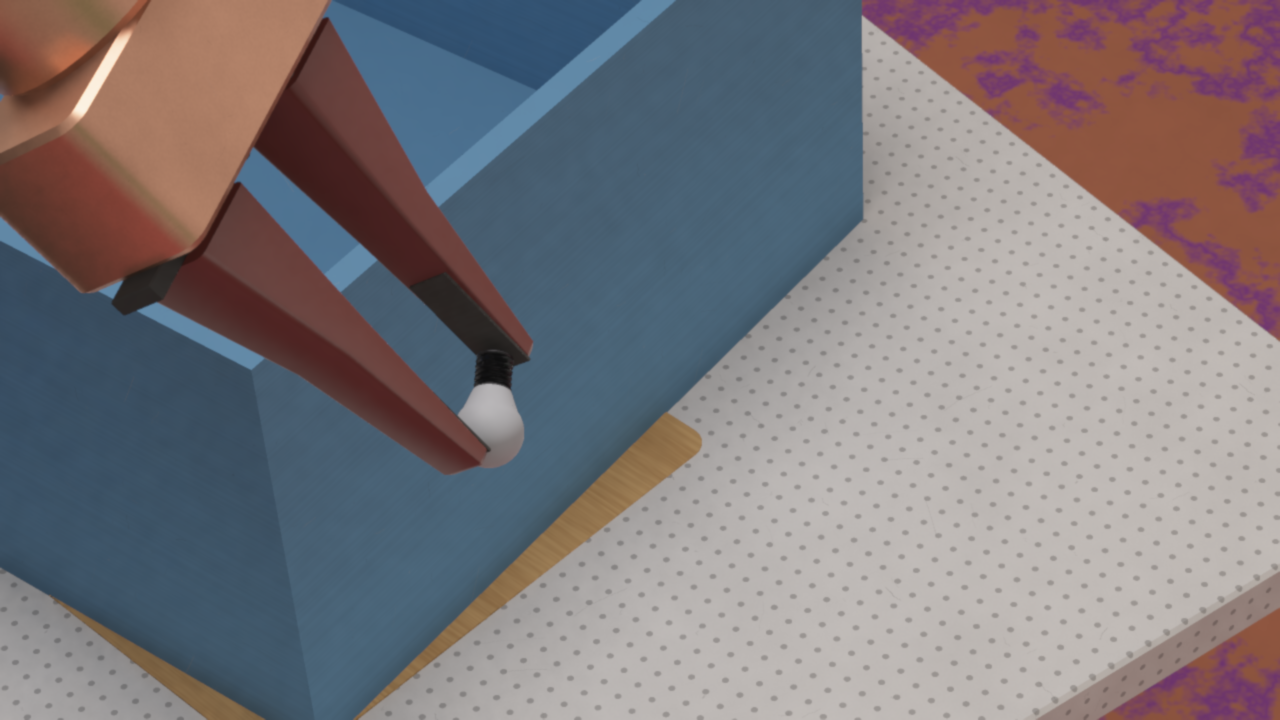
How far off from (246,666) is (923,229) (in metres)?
0.416

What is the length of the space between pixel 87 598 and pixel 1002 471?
0.403 metres

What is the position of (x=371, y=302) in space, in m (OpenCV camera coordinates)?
(-0.103, -0.022, 1.285)

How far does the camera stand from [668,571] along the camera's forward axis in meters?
1.452

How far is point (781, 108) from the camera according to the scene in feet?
4.913

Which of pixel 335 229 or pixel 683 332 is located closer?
pixel 683 332

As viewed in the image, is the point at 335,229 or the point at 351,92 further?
the point at 335,229

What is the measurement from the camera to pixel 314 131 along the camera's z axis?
986mm

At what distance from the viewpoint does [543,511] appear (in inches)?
57.61

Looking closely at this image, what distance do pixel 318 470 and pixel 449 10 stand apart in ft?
1.484

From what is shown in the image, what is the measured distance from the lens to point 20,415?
1374 millimetres

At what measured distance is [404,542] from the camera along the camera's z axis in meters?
1.376

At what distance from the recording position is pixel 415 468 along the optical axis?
4.462 ft

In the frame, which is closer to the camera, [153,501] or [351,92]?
[351,92]

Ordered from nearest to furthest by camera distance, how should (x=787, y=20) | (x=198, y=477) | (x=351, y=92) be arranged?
1. (x=351, y=92)
2. (x=198, y=477)
3. (x=787, y=20)

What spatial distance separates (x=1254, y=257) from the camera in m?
2.846

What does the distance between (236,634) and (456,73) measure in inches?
16.79

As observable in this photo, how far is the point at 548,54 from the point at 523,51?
0.017 meters

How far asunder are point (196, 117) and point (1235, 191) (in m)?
2.083

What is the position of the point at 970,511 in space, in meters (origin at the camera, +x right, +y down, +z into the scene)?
(0.145, 0.066, 1.468)

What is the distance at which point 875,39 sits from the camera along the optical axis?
171.1 cm

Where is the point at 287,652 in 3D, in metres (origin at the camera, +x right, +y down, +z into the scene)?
(-0.142, 0.118, 1.353)

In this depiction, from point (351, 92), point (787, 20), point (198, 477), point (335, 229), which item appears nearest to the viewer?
point (351, 92)
